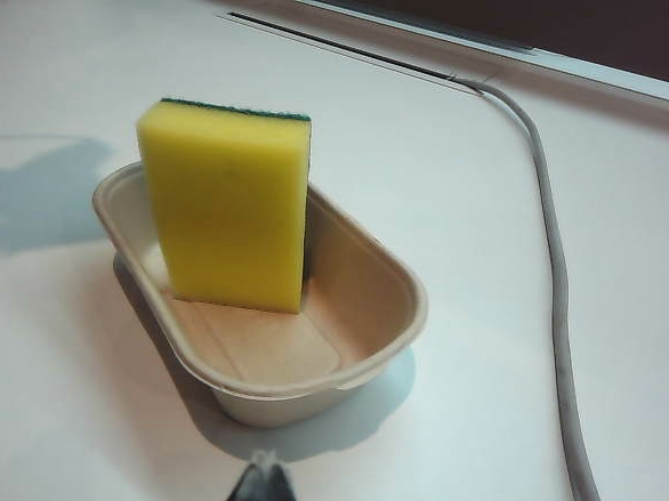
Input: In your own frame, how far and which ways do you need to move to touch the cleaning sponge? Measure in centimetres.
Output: Left 2.9 cm, up 0.5 cm, forward 14.4 cm
